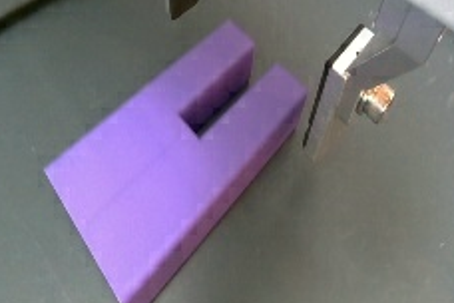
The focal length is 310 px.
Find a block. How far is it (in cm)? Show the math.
Location: (144, 188)
Opposite edges: (89, 245), (252, 62)
Size in the image = sqrt((252 - 89)^2 + (245 - 62)^2) = 245 px
Physical size: about 9.9 cm
Distance from the camera = focal length * physical size / size in the image = 310 * 9.9 / 245 = 12.5 cm
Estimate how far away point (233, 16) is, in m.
0.196
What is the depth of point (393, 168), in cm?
15.1
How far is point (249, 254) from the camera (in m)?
0.127
